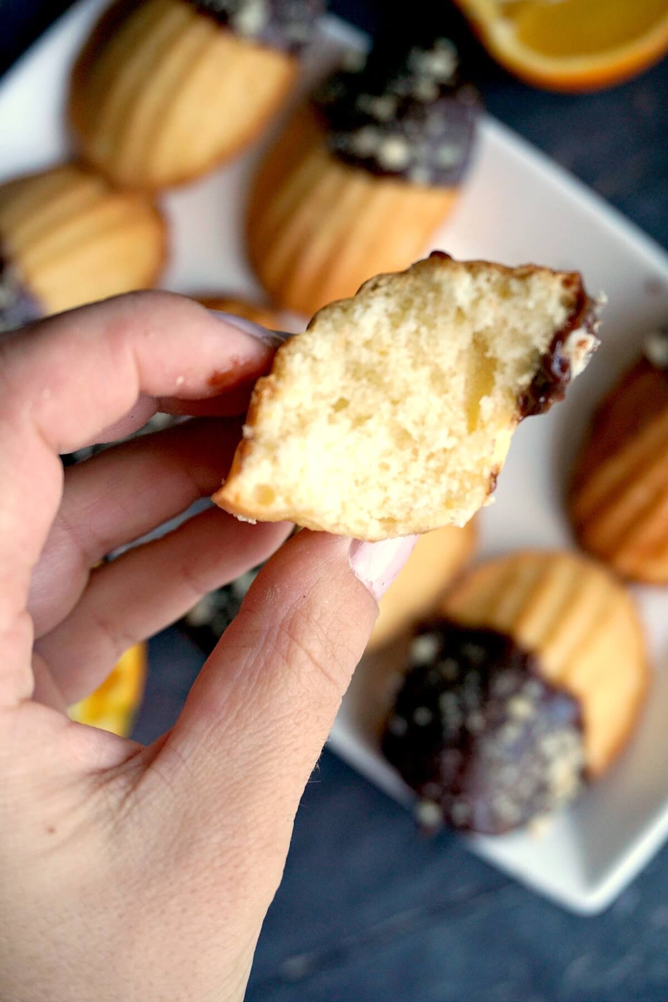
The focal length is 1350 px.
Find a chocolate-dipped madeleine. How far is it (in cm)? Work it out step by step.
Position in the image: (517, 691)
Endpoints: (427, 824), (601, 567)
Span in pixels = sqrt((601 - 427)^2 + (824 - 567)^2) = 310 px
True span: about 7.1 cm
Distance from the camera = focal length * true span / span in pixels = 1350 * 7.1 / 310 = 30.9 cm
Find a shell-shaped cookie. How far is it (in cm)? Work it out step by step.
Position in the image: (566, 635)
Endpoints: (498, 559), (636, 716)
Span in pixels = sqrt((636 - 498)^2 + (716 - 559)^2) = 209 px
True span: about 4.9 cm
Distance from the camera = focal length * true span / span in pixels = 1350 * 4.9 / 209 = 31.7 cm
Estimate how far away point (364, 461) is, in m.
0.207
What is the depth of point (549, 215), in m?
0.319
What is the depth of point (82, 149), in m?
0.325
